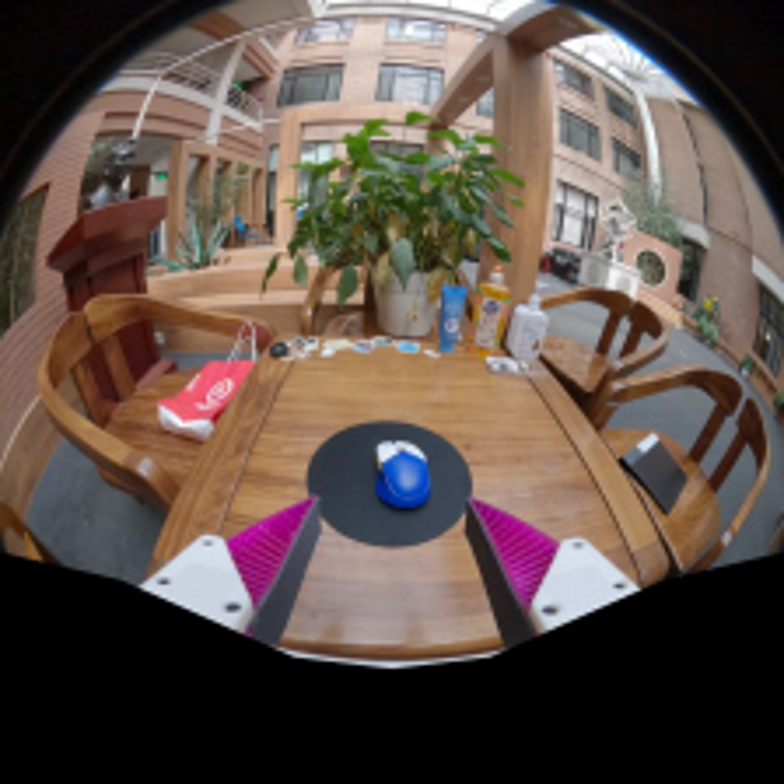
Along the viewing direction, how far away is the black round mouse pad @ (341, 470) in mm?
approx. 389 mm
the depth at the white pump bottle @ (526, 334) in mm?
approx. 692 mm
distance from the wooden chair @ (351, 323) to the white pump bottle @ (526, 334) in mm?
approx. 822 mm
